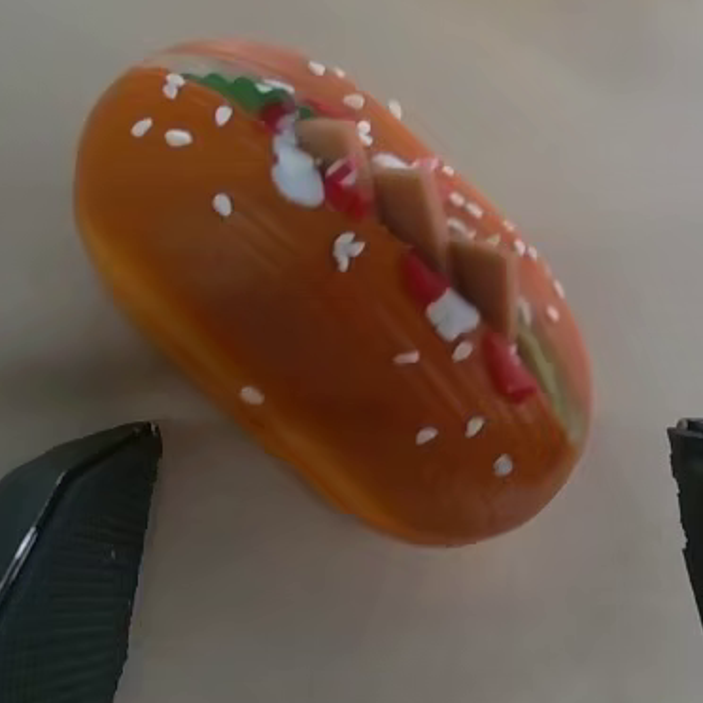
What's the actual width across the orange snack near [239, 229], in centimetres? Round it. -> Side to side, the width of the orange snack near [239, 229] is about 4 centimetres.
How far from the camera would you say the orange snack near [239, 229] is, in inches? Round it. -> The orange snack near [239, 229] lies at roughly 3 inches from the camera.
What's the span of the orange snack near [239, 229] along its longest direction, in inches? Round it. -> The object referred to as the orange snack near [239, 229] is roughly 3 inches long.
